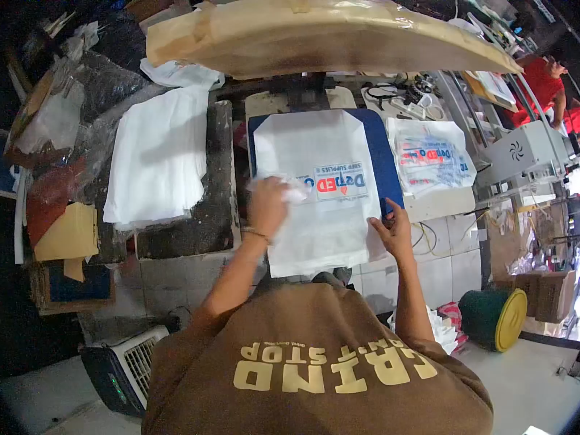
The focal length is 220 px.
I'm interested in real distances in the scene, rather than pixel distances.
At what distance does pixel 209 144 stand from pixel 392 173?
0.582m

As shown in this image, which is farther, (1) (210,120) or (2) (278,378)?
(1) (210,120)

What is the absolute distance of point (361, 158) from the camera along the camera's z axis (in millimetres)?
538

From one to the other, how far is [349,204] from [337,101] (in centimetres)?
41.8

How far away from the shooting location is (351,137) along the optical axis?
54.3 cm

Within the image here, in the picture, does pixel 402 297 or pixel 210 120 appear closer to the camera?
pixel 402 297

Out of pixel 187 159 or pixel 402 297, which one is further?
pixel 187 159

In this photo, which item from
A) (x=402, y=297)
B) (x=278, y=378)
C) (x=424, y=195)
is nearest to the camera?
(x=278, y=378)

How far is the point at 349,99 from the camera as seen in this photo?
2.320ft

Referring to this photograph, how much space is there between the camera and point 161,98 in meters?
0.573

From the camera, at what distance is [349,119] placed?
54.3 centimetres

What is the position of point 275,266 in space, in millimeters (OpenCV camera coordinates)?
(-33, 112, 508)

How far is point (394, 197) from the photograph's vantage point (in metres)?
0.538

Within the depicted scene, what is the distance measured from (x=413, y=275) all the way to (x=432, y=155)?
479mm

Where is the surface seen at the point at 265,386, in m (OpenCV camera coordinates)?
(-0.027, 0.180, 0.187)

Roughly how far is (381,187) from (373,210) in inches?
2.88

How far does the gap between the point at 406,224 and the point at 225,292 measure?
16.46 inches

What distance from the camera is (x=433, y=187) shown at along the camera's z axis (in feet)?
2.152

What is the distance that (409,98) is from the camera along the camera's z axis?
674mm

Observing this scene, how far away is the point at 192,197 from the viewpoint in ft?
1.813

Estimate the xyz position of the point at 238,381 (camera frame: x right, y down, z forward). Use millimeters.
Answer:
(-58, 183, 195)

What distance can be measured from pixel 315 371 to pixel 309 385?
2.4cm

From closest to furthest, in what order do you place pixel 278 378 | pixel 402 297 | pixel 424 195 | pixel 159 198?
pixel 278 378
pixel 402 297
pixel 159 198
pixel 424 195
